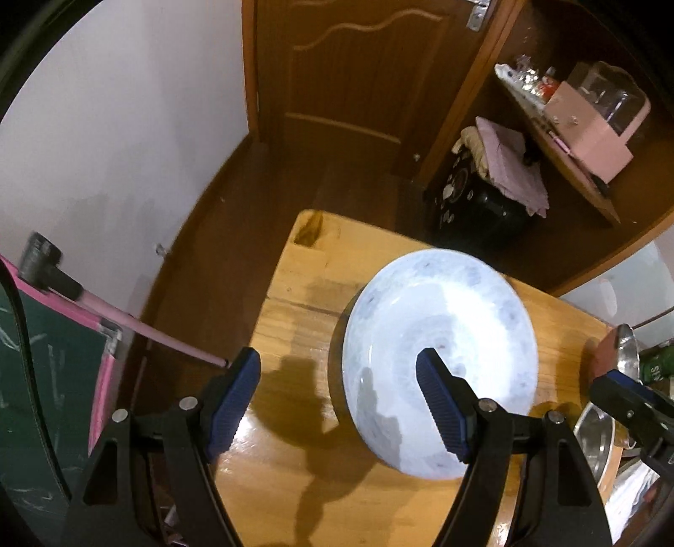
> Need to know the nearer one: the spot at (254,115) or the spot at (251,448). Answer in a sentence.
The spot at (251,448) is closer.
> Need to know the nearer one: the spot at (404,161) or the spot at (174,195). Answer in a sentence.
The spot at (174,195) is closer.
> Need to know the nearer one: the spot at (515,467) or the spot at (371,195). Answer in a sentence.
The spot at (515,467) is closer.
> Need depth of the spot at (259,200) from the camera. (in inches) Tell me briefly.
About 40.3 inches from the camera.
